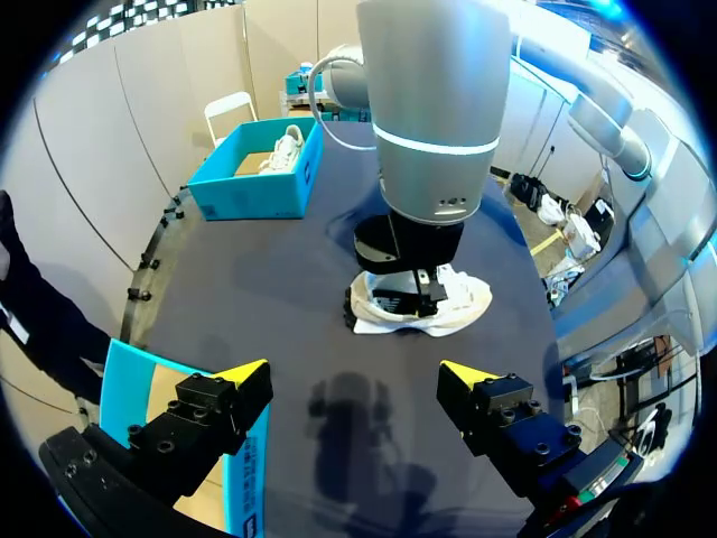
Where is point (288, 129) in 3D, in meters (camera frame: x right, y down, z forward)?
(-0.214, -0.462, 0.630)

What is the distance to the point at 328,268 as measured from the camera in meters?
0.502

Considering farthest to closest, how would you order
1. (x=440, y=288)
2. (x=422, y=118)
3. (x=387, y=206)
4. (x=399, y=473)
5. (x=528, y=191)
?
(x=528, y=191) > (x=387, y=206) > (x=399, y=473) > (x=440, y=288) > (x=422, y=118)

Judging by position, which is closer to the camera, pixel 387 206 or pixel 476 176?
pixel 476 176

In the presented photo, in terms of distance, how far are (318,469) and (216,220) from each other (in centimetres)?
64.6

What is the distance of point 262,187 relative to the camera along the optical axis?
0.486m

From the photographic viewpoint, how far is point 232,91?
180.0 cm

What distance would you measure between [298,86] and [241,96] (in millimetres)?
617

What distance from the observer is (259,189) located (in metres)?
0.491

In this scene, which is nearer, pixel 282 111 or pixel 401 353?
pixel 401 353

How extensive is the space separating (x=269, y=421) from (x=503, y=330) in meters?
0.497

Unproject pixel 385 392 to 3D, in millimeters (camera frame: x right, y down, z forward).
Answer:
(52, 204, 371)

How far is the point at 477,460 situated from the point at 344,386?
0.981 ft

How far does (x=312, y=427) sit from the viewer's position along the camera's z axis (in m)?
0.334

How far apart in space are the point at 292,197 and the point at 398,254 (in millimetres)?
367

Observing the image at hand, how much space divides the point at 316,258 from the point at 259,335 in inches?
8.10

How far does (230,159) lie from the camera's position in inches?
25.19

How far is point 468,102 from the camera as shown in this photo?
0.092 metres

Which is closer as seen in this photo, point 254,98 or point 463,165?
point 463,165

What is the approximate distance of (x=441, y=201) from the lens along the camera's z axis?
164mm

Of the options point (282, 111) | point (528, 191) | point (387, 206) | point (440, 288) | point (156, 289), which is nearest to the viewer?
point (440, 288)

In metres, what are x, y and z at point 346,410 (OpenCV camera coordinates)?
(-0.015, 0.229, 0.353)

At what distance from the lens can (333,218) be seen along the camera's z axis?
58.1 centimetres
